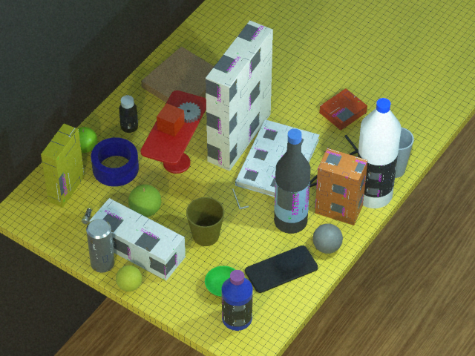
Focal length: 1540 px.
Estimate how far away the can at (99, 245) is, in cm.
327.2
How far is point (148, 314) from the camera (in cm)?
332.2
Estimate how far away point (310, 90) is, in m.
3.726
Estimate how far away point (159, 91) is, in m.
3.691
